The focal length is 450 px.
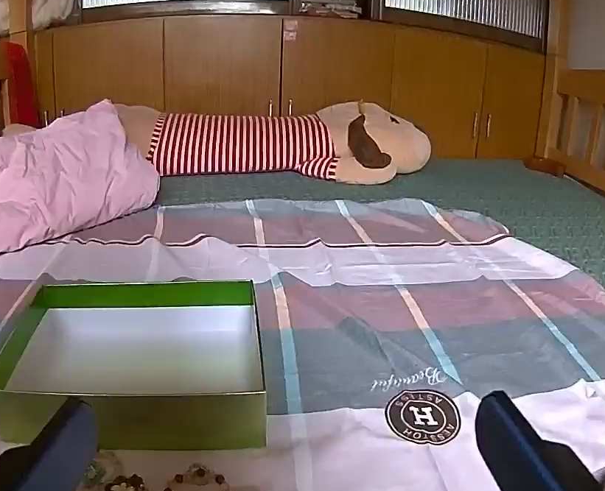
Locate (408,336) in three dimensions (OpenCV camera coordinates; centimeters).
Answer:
(13.9, 11.8, 57.4)

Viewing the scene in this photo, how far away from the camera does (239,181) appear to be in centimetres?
120.6

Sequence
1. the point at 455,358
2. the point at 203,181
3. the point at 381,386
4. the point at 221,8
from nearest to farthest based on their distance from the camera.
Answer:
the point at 381,386, the point at 455,358, the point at 203,181, the point at 221,8

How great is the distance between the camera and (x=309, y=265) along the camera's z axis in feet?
2.467

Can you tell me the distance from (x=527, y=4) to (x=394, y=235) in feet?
4.401

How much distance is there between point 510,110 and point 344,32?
0.727 m

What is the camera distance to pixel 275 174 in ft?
4.198

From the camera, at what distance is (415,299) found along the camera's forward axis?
664 millimetres

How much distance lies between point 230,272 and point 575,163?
1429mm

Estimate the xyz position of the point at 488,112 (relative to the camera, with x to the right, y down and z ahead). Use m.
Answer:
(0.713, -0.514, 1.593)

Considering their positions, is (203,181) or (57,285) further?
(203,181)

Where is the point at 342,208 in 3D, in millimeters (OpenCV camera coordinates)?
(87, -81, 987)

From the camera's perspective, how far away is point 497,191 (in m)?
1.253

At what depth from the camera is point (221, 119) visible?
1.290 m

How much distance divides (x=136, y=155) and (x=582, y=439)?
3.174ft

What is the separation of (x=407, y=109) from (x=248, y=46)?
59.5cm

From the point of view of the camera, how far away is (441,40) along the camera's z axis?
1457 millimetres

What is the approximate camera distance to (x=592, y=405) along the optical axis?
434 millimetres

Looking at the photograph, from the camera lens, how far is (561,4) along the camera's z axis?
1.387 metres

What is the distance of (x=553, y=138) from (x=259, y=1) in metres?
1.238

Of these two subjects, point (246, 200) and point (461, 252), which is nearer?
point (461, 252)

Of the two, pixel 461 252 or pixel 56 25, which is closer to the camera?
pixel 461 252

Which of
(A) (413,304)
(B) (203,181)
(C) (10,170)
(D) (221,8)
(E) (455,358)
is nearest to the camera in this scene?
(E) (455,358)
